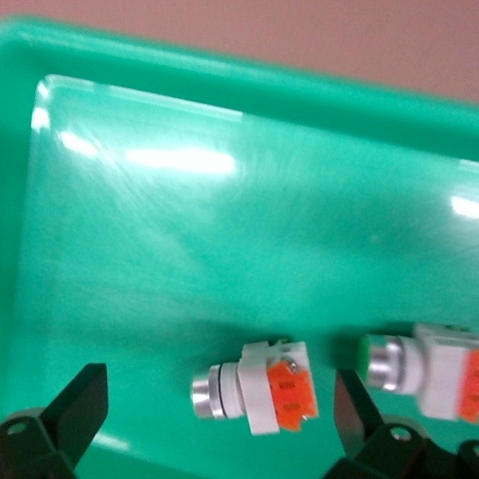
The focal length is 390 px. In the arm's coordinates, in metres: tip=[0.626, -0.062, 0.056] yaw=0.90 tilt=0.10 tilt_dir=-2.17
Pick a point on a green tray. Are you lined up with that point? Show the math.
Green tray: at (224, 229)
Where the gripper would land: (237, 344)
Offset right in the picture: about -0.006 m
Offset up in the picture: about 0.065 m
Picture right, in the arm's axes = (cos(yaw), sin(yaw)) = (cos(0.90), sin(0.90)) = (0.622, 0.783)
Picture up, in the arm's axes = (-sin(yaw), cos(yaw)) = (-0.783, 0.622)
Move = offset right * picture right + offset up * picture up = -0.006 * (0.622, 0.783) + 0.065 * (-0.783, 0.622) = (-0.055, 0.036) m
New position = tip + move = (0.626, -0.062) + (-0.055, 0.036) = (0.571, -0.026) m
Length of the move = sqrt((-0.055)^2 + 0.036^2) = 0.066 m
Lined up (within 0.02 m)? 0.066 >= 0.02, so no
